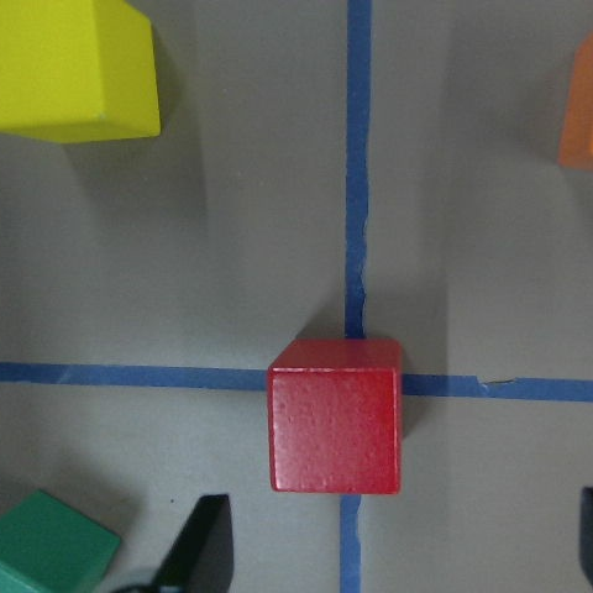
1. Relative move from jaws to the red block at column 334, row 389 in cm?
About 2.2 cm left, 2.0 cm up and 5.2 cm forward.
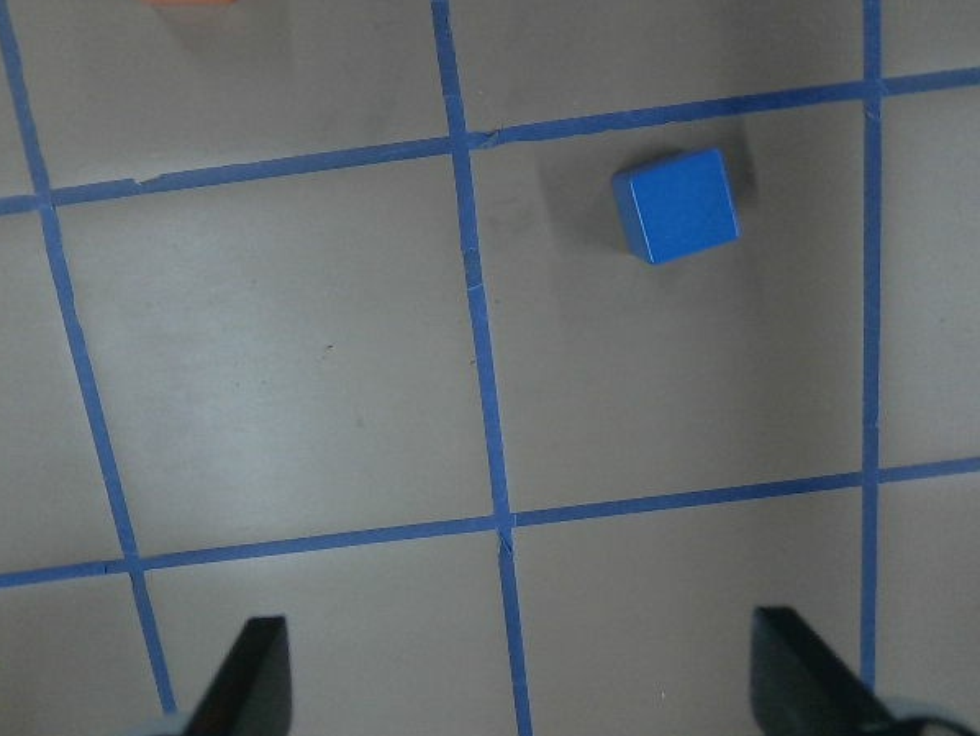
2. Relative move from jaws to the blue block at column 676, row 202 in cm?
About 10.1 cm right, 11.5 cm up and 24.9 cm forward.
